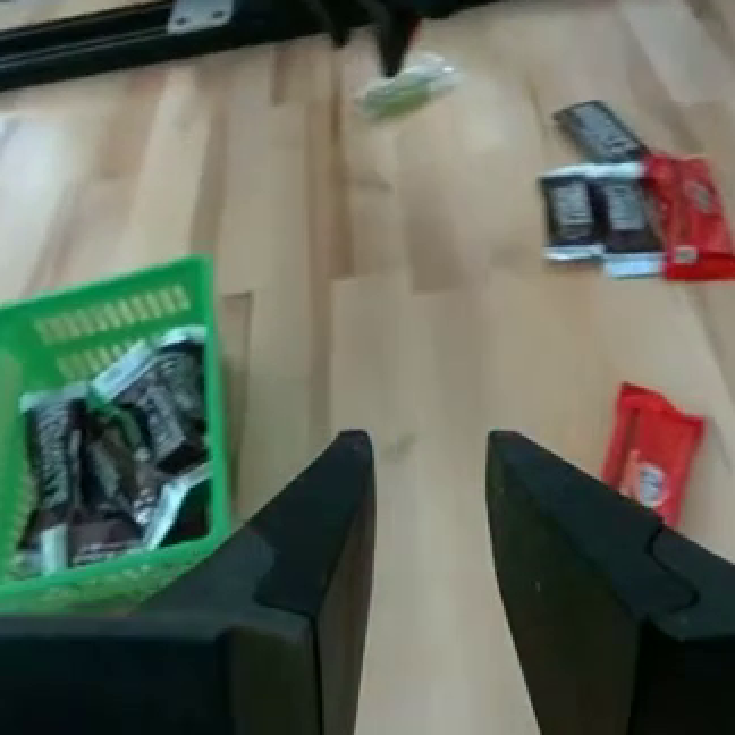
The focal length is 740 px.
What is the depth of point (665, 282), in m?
0.367
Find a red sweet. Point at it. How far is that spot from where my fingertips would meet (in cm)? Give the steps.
Where the fingertips would meet: at (433, 461), depth ≈ 11.0 cm
Red sweet: at (659, 432), depth ≈ 30.4 cm
Forward = object depth - fingertip depth = 30.4 - 11.0 = 19.4 cm
Right of the fingertips ≈ 11.2 cm
Down from the fingertips ≈ 2.2 cm
Total distance = sqrt(forward^2 + right^2 + down^2) = sqrt(19.4^2 + 11.2^2 + 2.2^2) = 22.5 cm
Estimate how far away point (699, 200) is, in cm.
38.1
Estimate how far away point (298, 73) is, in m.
0.555
